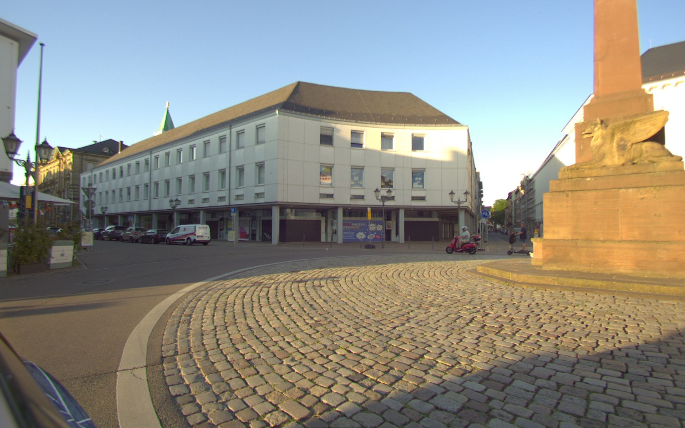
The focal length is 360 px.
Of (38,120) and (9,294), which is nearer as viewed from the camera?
(9,294)

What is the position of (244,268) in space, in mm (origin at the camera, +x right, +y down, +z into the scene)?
(-3152, 1826, 12058)

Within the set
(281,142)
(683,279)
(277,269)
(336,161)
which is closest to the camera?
(683,279)

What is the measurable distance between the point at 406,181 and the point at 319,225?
9723 millimetres

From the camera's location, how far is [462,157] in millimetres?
35670

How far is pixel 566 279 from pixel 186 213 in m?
44.7

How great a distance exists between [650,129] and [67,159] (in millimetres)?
97540

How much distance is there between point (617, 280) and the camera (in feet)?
22.1

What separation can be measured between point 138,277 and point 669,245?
12.9m

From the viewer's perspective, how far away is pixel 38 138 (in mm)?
13425

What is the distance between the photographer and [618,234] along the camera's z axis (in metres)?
7.69

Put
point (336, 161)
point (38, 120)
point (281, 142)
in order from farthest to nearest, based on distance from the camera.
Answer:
1. point (336, 161)
2. point (281, 142)
3. point (38, 120)

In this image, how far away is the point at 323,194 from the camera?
33.3m

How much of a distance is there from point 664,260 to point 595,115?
372 centimetres

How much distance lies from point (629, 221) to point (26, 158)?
671 inches

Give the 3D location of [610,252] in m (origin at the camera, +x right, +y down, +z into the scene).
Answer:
(5.95, 0.84, 7.73)

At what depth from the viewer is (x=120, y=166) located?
56151 millimetres

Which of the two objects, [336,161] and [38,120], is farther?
[336,161]

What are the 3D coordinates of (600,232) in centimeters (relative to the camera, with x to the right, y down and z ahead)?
(584, 42, 788)

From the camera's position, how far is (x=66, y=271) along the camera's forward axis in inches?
477

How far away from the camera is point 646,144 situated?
7.67 m

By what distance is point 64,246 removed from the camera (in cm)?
1307

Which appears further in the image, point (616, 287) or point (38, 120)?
point (38, 120)
